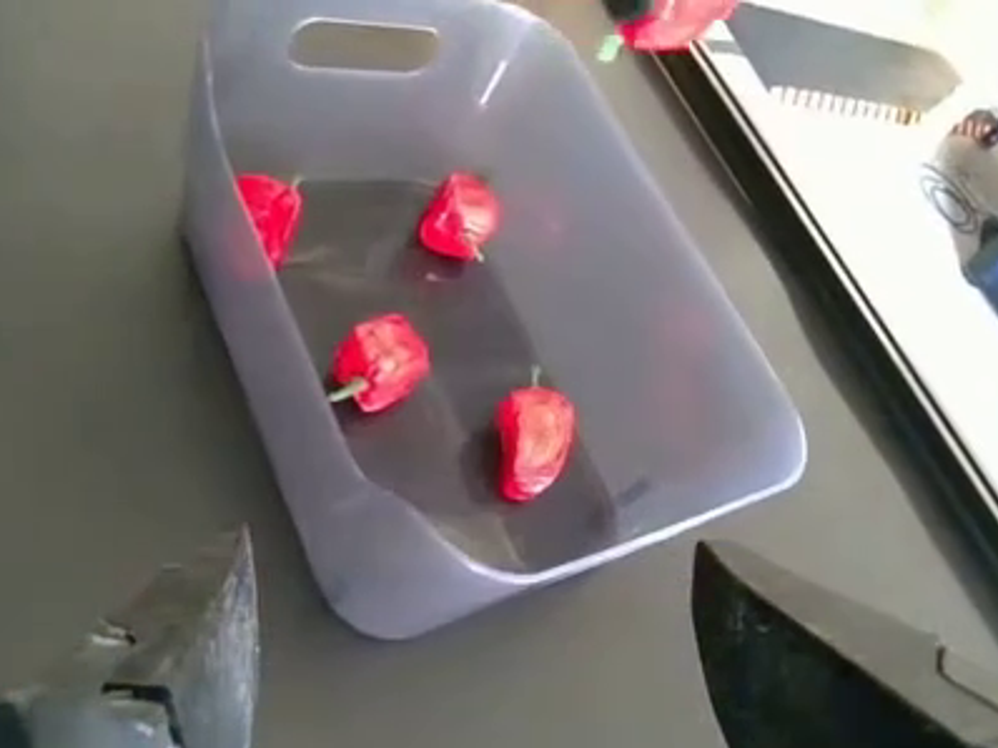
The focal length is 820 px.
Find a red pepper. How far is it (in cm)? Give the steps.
Position in the image: (379, 360)
Edges: (350, 398), (410, 327)
Apparent size = √((410 - 350)² + (398 - 327)²) = 93 px
Real size ≈ 3.2 cm
Depth = focal length · real size / apparent size = 820 · 3.2 / 93 = 28.2 cm
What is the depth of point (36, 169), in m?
0.278
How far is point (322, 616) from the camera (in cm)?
24.8
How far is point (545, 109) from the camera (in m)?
0.311
